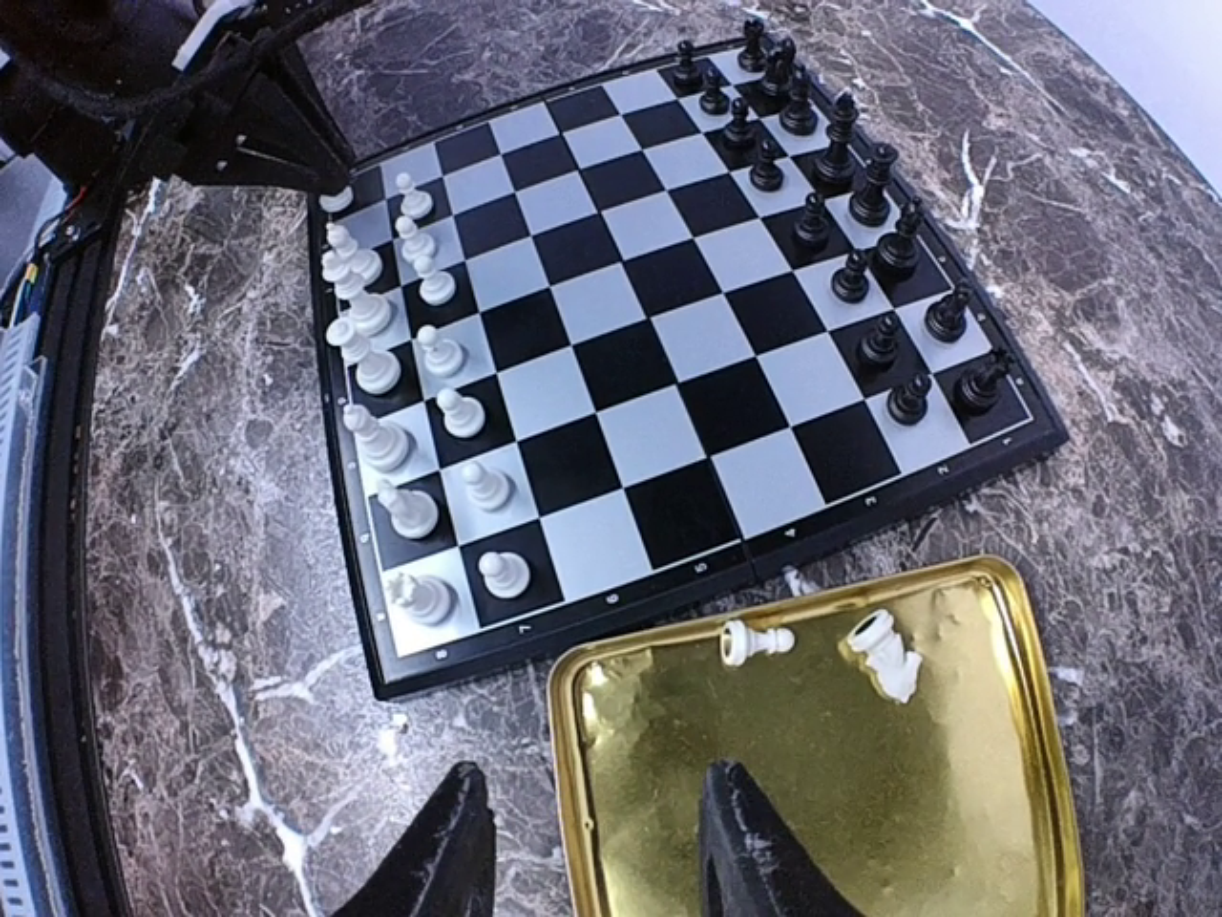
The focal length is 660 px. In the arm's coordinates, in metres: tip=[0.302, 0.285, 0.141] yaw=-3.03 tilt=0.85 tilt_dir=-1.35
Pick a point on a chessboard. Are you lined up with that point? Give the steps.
Chessboard: pixel (732, 362)
Spot straight below the gripper: (642, 751)
Gap right in the picture ~ 0.039 m
Gap up in the picture ~ 0.140 m
Picture right, in the arm's axes = (cos(yaw), sin(yaw)) = (cos(-3.03), sin(-3.03)) = (-0.994, -0.111)
Picture up, in the arm's axes = (-sin(yaw), cos(yaw)) = (0.111, -0.994)
Move = gap right * picture right + gap up * picture up = 0.039 * (-0.994, -0.111) + 0.140 * (0.111, -0.994) = (-0.023, -0.143) m
New position = tip + move = (0.302, 0.285) + (-0.023, -0.143) = (0.279, 0.142) m
Length of the move = sqrt((-0.023)**2 + (-0.143)**2) = 0.145 m
Lined up (within 0.02 m)? 0.145 >= 0.02, so no
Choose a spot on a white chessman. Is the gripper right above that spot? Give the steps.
White chessman: pixel (384, 440)
Spot straight below the gripper: (642, 751)
Gap right in the picture ~ -0.093 m
Gap up in the picture ~ 0.111 m
Picture right, in the arm's axes = (cos(yaw), sin(yaw)) = (cos(-3.03), sin(-3.03)) = (-0.994, -0.111)
Picture up, in the arm's axes = (-sin(yaw), cos(yaw)) = (0.111, -0.994)
Move = gap right * picture right + gap up * picture up = -0.093 * (-0.994, -0.111) + 0.111 * (0.111, -0.994) = (0.105, -0.100) m
New position = tip + move = (0.302, 0.285) + (0.105, -0.100) = (0.407, 0.185) m
Length of the move = sqrt(0.105**2 + (-0.100)**2) = 0.145 m
Lined up (within 0.02 m)? 0.145 >= 0.02, so no
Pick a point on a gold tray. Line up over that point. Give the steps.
Gold tray: pixel (930, 803)
Spot straight below the gripper: (642, 751)
Gap right in the picture ~ 0.102 m
Gap up in the picture ~ -0.027 m
Picture right, in the arm's axes = (cos(yaw), sin(yaw)) = (cos(-3.03), sin(-3.03)) = (-0.994, -0.111)
Picture up, in the arm's axes = (-sin(yaw), cos(yaw)) = (0.111, -0.994)
Move = gap right * picture right + gap up * picture up = 0.102 * (-0.994, -0.111) + (-0.027) * (0.111, -0.994) = (-0.104, 0.016) m
New position = tip + move = (0.302, 0.285) + (-0.104, 0.016) = (0.198, 0.301) m
Length of the move = sqrt((-0.104)**2 + 0.016**2) = 0.105 m
Lined up before the move (within 0.02 m)? 0.105 >= 0.02, so no
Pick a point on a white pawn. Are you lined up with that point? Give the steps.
White pawn: pixel (506, 574)
Spot straight below the gripper: (642, 751)
Gap right in the picture ~ -0.042 m
Gap up in the picture ~ 0.059 m
Picture right, in the arm's axes = (cos(yaw), sin(yaw)) = (cos(-3.03), sin(-3.03)) = (-0.994, -0.111)
Picture up, in the arm's axes = (-sin(yaw), cos(yaw)) = (0.111, -0.994)
Move = gap right * picture right + gap up * picture up = -0.042 * (-0.994, -0.111) + 0.059 * (0.111, -0.994) = (0.048, -0.054) m
New position = tip + move = (0.302, 0.285) + (0.048, -0.054) = (0.350, 0.231) m
Length of the move = sqrt(0.048**2 + (-0.054)**2) = 0.072 m
Lined up (within 0.02 m)? 0.072 >= 0.02, so no
